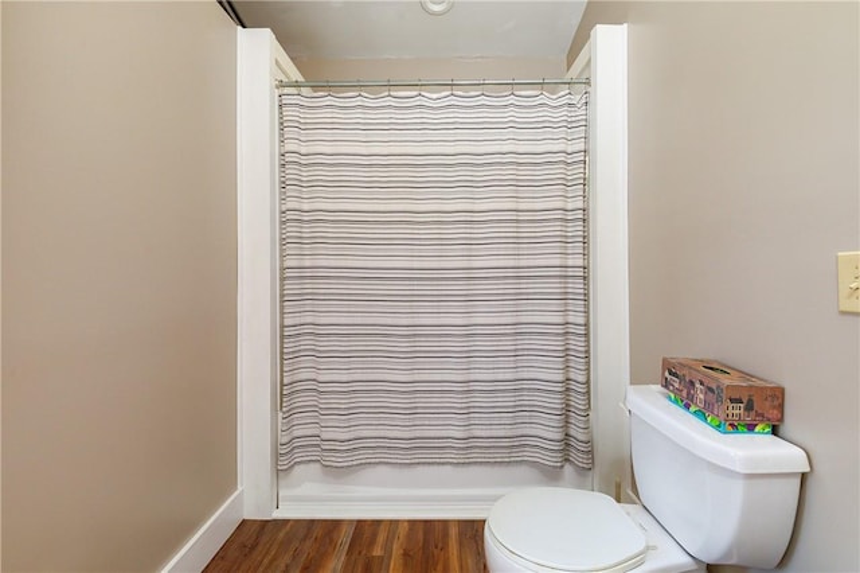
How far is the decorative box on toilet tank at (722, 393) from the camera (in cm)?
87.7
